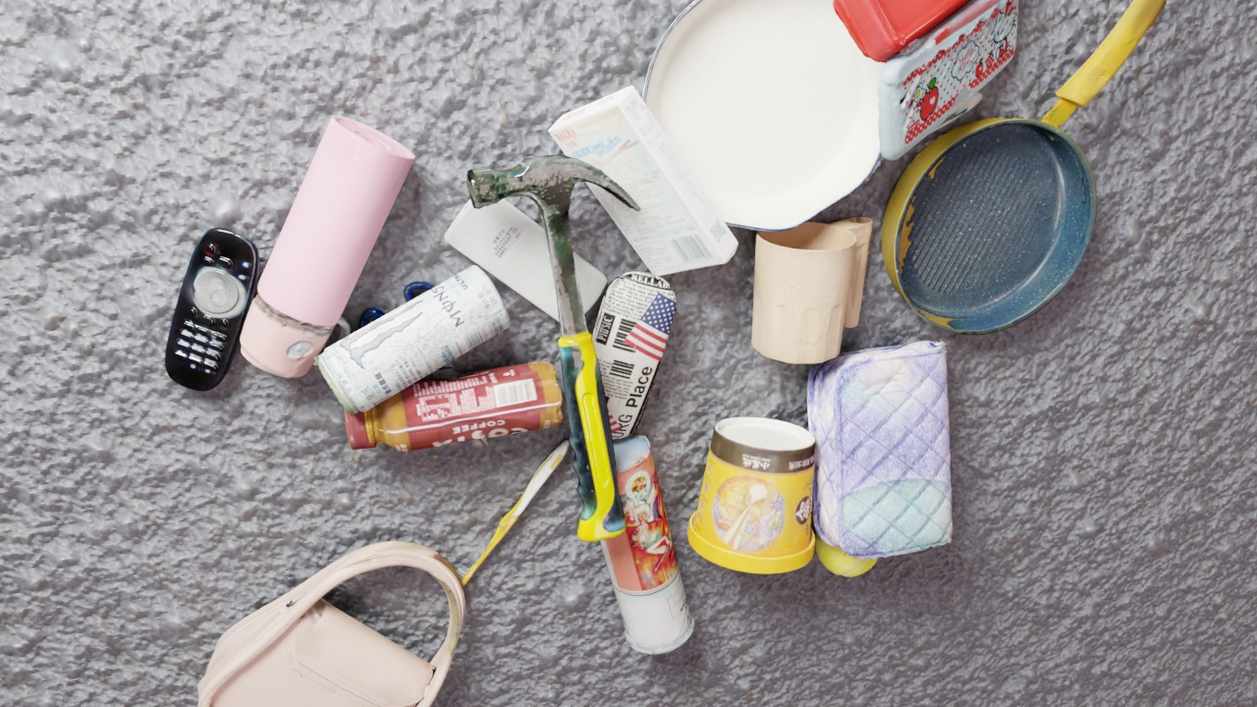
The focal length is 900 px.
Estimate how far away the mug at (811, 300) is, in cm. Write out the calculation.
Opposite edges: (811, 222), (811, 364)
Actual span: about 12.5 cm
Span in pixels = 364 - 222 = 142 px
Depth = focal length * actual span / span in pixels = 900 * 12.5 / 142 = 79.2 cm
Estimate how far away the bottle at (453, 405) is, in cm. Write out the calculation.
Opposite edges: (346, 429), (561, 390)
Actual span: about 18.3 cm
Span in pixels = sqrt((561 - 346)^2 + (429 - 390)^2) = 219 px
Depth = focal length * actual span / span in pixels = 900 * 18.3 / 219 = 75.2 cm
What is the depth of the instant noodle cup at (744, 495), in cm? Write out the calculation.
Opposite edges: (752, 417), (753, 574)
Actual span: about 14.6 cm
Span in pixels = sqrt((753 - 752)^2 + (574 - 417)^2) = 157 px
Depth = focal length * actual span / span in pixels = 900 * 14.6 / 157 = 83.7 cm
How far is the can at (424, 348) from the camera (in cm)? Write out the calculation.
Opposite edges: (330, 388), (498, 292)
Actual span: about 15.3 cm
Span in pixels = sqrt((498 - 330)^2 + (388 - 292)^2) = 193 px
Depth = focal length * actual span / span in pixels = 900 * 15.3 / 193 = 71.3 cm
